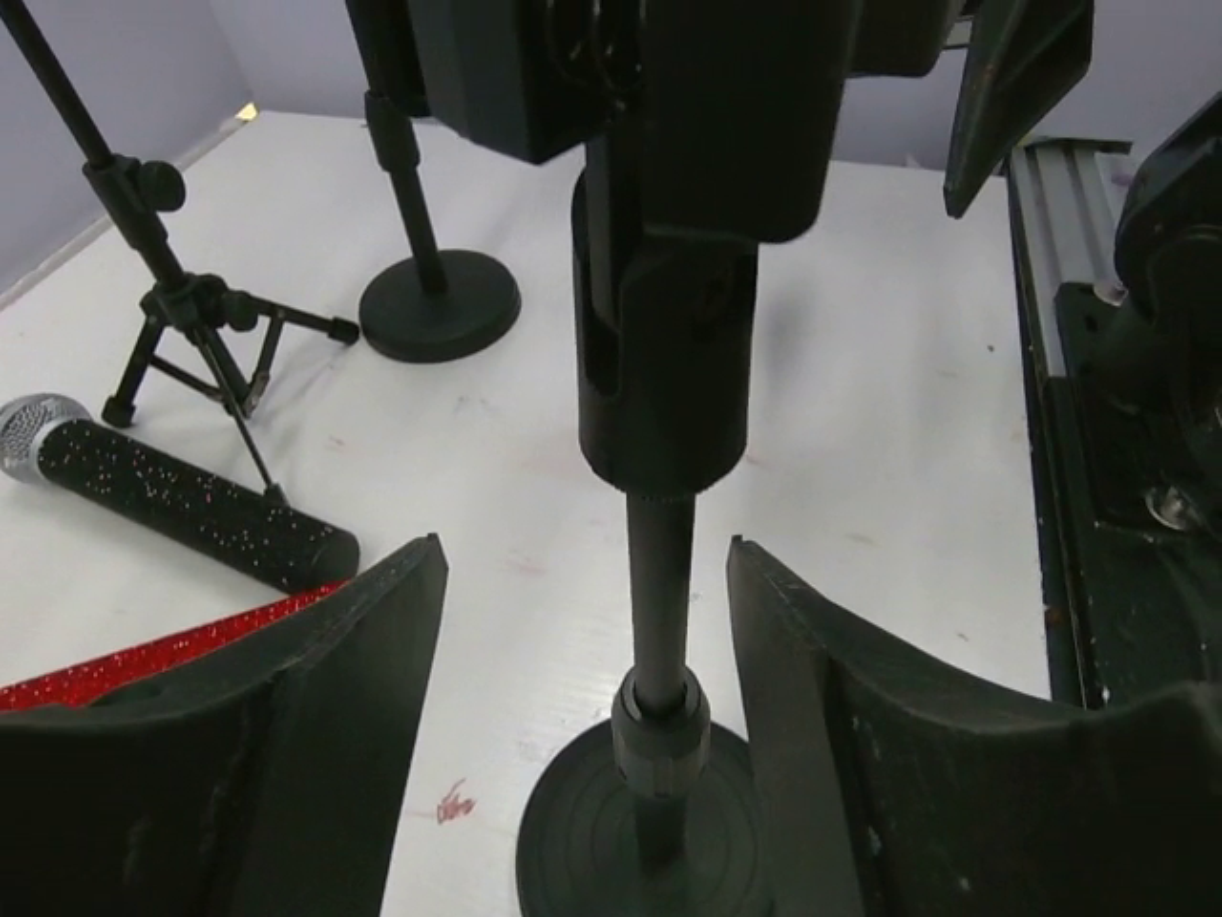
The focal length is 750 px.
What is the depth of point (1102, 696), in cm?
31.9
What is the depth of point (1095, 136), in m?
0.61
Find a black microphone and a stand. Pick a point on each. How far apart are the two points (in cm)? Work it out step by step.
Black microphone: pixel (222, 520), depth ≈ 36.3 cm
Stand: pixel (440, 306), depth ≈ 49.5 cm
Difference in the image plane ≈ 15.2 cm
Depth difference = 49.5 − 36.3 = 13.2 cm
Total distance = √(difference in the image plane² + depth difference²) = √(15.2² + 13.2²) = 20.1 cm
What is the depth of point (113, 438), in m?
0.40
